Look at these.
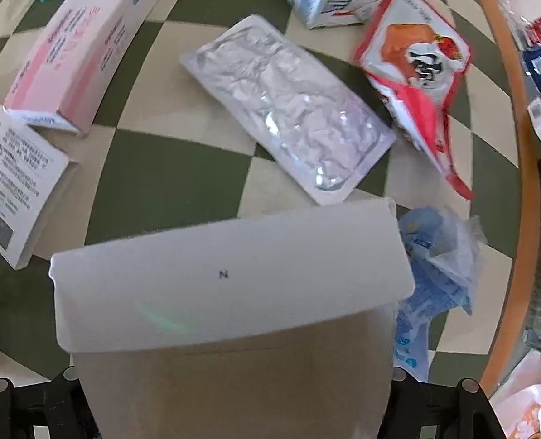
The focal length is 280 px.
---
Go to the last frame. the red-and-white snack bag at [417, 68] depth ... 13.5 cm
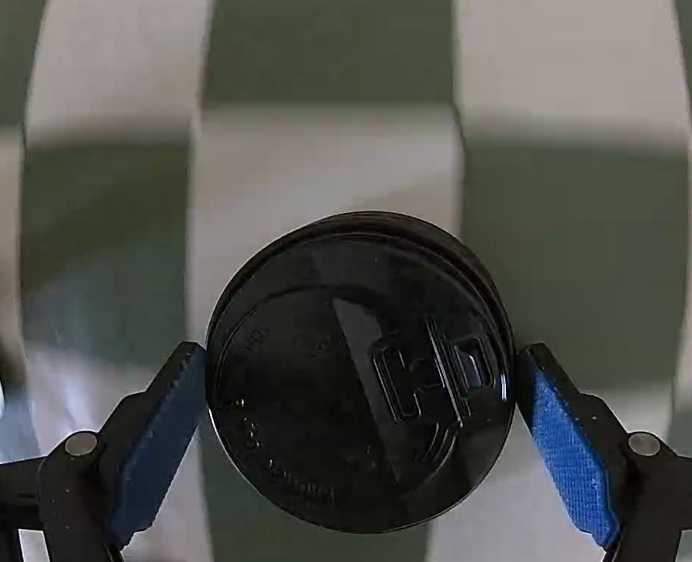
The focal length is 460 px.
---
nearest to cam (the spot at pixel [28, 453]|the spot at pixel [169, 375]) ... The spot at pixel [169, 375]
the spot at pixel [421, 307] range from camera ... 10.2 cm
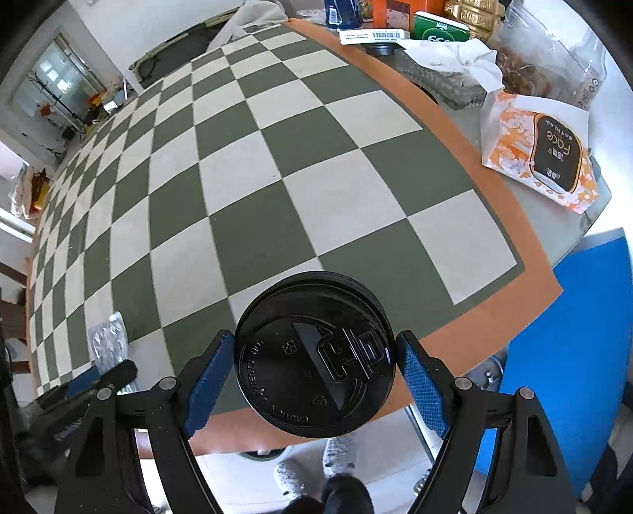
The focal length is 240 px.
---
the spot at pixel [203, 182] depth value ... 22.3 cm
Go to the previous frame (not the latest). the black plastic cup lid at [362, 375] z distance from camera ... 10.4 cm
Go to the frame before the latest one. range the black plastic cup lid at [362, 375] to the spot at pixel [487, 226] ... 5.1 cm
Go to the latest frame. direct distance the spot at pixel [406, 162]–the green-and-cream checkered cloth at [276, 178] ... 11.8 cm
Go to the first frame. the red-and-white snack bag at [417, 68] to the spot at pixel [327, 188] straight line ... 9.9 cm
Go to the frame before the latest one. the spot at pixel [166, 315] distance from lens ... 13.3 cm
